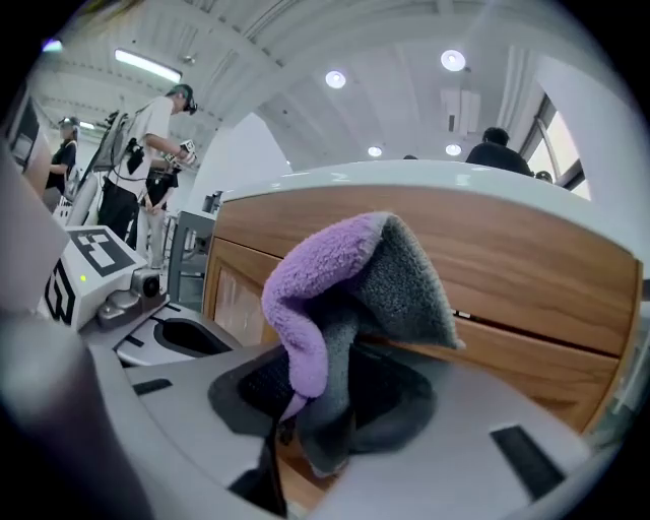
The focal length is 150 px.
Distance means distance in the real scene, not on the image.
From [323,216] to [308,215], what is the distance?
1.7cm

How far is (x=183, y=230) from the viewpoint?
2.267ft

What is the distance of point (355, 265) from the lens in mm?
61

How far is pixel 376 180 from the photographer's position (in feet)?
0.33

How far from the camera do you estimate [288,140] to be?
14.756ft

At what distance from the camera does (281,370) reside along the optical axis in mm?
67

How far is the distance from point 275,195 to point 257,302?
129mm

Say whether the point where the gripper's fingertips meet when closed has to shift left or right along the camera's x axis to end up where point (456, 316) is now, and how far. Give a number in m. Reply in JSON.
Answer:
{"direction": "right", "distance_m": 0.080}

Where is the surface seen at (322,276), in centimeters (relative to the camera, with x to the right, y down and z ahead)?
(-0.1, 0.6, 6.3)

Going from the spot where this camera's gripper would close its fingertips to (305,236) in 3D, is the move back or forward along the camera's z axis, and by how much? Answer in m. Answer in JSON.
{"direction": "forward", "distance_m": 0.026}

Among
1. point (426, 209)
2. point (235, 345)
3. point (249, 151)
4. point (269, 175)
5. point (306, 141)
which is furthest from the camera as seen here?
point (306, 141)

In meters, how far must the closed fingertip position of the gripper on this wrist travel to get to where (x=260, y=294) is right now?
0.09

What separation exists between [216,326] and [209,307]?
188 millimetres

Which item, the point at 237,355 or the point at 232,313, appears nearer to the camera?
the point at 237,355

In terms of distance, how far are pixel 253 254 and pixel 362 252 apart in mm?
156

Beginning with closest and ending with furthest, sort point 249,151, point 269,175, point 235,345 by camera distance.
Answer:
point 235,345, point 249,151, point 269,175

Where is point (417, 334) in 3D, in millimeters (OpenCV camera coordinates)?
(52, 39, 72)

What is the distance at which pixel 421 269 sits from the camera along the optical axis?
0.206 ft

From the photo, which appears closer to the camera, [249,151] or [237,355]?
[237,355]

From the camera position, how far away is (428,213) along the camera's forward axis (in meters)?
0.08

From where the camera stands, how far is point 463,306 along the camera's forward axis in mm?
65

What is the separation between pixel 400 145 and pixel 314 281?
585.5cm

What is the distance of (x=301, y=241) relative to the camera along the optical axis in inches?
5.31

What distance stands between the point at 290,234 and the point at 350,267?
9.7 cm

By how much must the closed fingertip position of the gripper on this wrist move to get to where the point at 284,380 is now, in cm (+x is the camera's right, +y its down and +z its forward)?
(-1.4, 1.0, -3.8)

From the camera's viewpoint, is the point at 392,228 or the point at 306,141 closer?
the point at 392,228

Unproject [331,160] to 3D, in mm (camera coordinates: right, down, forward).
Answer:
(271, -3797, 5055)
